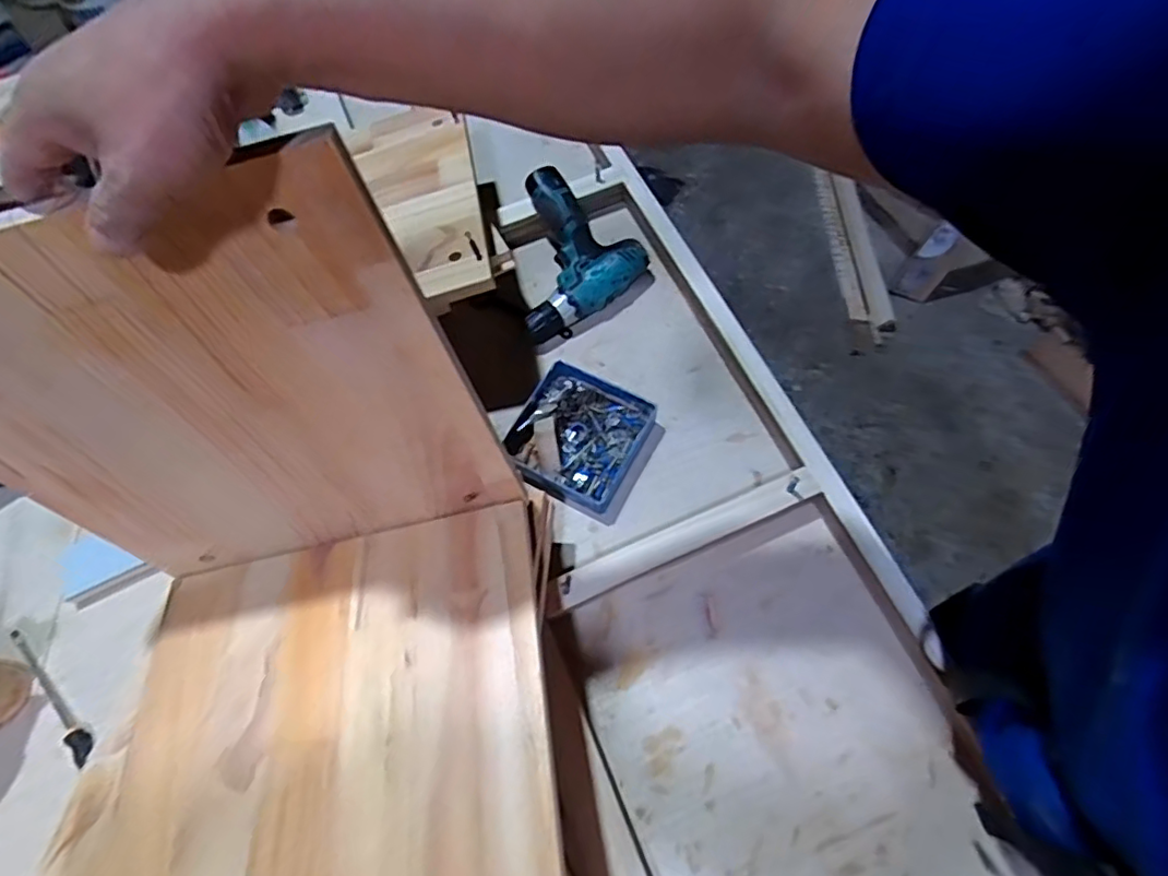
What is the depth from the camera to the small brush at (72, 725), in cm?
64.4
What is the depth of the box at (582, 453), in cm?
70.9
